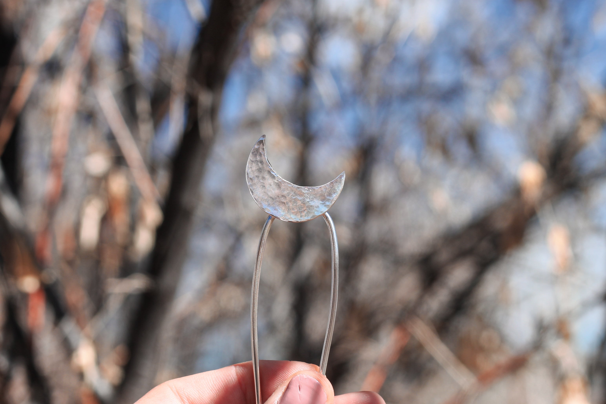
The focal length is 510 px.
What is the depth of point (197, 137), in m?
0.243
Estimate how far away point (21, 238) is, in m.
0.241
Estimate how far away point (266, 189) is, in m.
0.165
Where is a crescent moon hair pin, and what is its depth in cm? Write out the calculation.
Pixel: (288, 211)
Endpoints: (260, 402), (264, 134)
Span in the image = √((264 - 260)² + (402 - 134)²) = 268 px
Physical span ≈ 8.6 cm
Depth = focal length × physical span / span in the image = 510 × 8.6 / 268 = 16.4 cm
